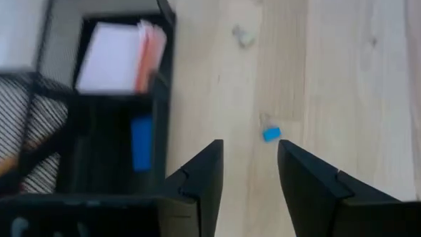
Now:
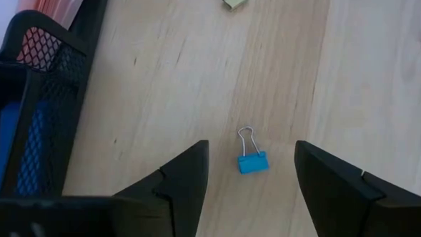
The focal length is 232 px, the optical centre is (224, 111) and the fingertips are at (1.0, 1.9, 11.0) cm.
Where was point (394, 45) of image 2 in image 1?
[354, 49]
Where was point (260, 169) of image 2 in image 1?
[277, 137]
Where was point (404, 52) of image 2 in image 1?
[362, 53]
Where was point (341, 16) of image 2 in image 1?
[315, 36]
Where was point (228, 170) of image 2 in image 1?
[258, 141]
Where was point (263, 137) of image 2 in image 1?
[276, 119]
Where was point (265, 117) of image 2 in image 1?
[276, 107]
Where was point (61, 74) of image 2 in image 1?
[159, 99]
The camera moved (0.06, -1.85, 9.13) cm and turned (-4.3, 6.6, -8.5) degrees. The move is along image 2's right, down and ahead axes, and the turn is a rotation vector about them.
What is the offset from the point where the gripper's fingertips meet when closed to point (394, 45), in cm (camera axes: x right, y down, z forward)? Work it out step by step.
In image 1: (354, 49)
Lens distortion: small
Corrected for the turn = (354, 49) rotated by (4.3, -6.6, 8.5) degrees = (332, 52)
Parallax in x = 332 − 394 = -62 px
Pixels from centre = 332 − 224 = 108 px
Depth = (focal length × move right − pixels from centre × move ahead) / parallax = (232 × 0.06 − 108 × 9.13) / (-62) = (13.92 − 986.04) / (-62) = -972.12 / (-62) = 15.7 cm
Right of the camera ≈ 11.7 cm
Down from the camera ≈ -4.5 cm
From the fingertips = (right, down, depth) − fingertips = (11.7, -4.5, 15.7) − (1.0, 1.9, 11.0) = (10.7, -6.4, 4.7) cm
Between the fingers? no
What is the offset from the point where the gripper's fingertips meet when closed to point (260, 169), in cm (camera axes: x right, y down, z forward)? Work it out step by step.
In image 1: (277, 137)
Lens distortion: small
Corrected for the turn = (277, 137) rotated by (4.3, -6.6, 8.5) degrees = (246, 125)
Parallax in y = 125 − 169 = -44 px
Pixels from centre = 125 − 111 = 14 px
Depth = (focal length × move down − pixels from centre × move ahead) / parallax = (232 × (-1.85) − 14 × 9.13) / (-44) = (-429.2 − 127.82) / (-44) = -557.02 / (-44) = 12.7 cm
Right of the camera = (x − centre x) × depth / focal length = (260 − 224) × 12.7 / 232 = 2.0 cm
Down from the camera = (y − centre y) × depth / focal length = (169 − 111) × 12.7 / 232 = 3.2 cm
From the fingertips = (right, down, depth) − fingertips = (2.0, 3.2, 12.7) − (1.0, 1.9, 11.0) = (1.0, 1.3, 1.7) cm
Between the fingers? no
